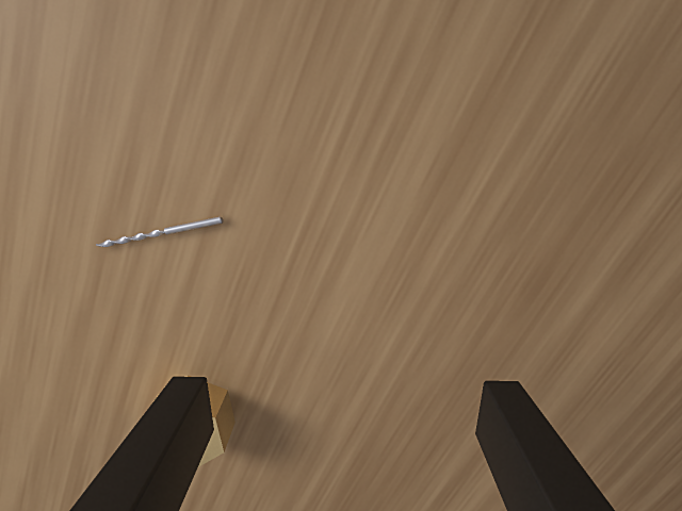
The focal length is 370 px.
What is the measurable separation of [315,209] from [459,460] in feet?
0.552

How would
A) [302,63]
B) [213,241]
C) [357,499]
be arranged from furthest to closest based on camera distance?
[357,499] > [213,241] > [302,63]

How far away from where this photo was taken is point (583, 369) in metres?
0.191

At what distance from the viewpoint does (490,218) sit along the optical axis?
0.541ft

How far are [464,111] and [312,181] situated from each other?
0.225 feet

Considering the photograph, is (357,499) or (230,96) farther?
(357,499)

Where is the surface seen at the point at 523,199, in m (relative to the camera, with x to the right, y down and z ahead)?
(0.080, -0.025, 0.162)

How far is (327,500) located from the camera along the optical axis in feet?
0.742

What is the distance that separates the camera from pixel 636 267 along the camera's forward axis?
172mm

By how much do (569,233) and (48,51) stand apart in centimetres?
23.0

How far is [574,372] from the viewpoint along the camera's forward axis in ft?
0.629

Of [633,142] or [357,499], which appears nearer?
[633,142]

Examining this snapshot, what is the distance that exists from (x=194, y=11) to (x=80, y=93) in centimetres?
5.8

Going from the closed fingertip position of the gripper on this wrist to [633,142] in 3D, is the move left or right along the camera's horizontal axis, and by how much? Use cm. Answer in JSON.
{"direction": "right", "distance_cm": 12.1}

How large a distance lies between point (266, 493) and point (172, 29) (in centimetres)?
24.7

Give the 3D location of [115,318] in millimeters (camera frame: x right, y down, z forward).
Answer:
(-113, 32, 185)

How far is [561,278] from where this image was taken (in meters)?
0.174

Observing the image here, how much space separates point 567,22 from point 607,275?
11.0 cm

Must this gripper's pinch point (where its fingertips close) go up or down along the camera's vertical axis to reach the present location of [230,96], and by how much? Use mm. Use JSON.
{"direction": "up", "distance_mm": 104}

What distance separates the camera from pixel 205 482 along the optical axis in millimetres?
222

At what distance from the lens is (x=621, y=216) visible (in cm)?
16.4

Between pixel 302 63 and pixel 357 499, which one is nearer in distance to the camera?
pixel 302 63

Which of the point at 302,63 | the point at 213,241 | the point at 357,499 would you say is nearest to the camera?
the point at 302,63

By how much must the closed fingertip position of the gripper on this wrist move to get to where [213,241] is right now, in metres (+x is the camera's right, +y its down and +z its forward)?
(-0.060, -0.046, 0.075)

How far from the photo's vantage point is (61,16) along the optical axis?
140mm

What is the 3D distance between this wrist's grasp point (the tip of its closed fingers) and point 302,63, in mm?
126

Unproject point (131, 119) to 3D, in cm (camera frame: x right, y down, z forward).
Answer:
(-8.7, -5.6, 15.3)
